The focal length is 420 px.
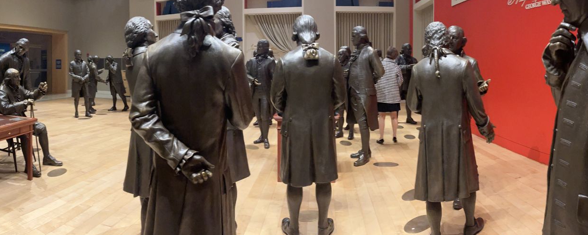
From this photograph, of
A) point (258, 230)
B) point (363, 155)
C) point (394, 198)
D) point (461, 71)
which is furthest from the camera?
point (363, 155)

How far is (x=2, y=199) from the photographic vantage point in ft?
12.4

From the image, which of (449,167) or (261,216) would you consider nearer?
(449,167)

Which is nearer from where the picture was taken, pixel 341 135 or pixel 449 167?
pixel 449 167

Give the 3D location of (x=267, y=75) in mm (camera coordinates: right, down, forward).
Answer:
(-396, -599, 5925)

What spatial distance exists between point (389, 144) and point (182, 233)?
514 cm

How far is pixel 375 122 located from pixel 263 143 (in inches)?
66.5

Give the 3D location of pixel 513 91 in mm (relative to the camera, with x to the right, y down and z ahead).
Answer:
(2797, -353, 5750)

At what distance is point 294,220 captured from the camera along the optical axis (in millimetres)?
3099

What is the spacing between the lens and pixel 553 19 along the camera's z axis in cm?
473

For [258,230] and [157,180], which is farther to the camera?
[258,230]

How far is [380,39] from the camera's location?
35.9ft

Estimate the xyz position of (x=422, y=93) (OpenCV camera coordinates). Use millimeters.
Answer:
(833, -163, 2874)

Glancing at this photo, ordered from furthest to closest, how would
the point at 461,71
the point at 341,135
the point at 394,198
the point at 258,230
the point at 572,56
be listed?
the point at 341,135 > the point at 394,198 > the point at 258,230 > the point at 461,71 > the point at 572,56

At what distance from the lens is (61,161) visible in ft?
16.7

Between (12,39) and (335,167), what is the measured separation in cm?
1426

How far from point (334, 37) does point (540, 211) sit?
7457 millimetres

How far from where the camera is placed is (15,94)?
4.57 meters

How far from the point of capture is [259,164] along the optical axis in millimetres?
5172

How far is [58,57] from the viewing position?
47.3 feet

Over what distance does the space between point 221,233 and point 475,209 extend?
9.05 feet

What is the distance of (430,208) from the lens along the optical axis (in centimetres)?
289

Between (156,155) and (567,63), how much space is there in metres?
1.45
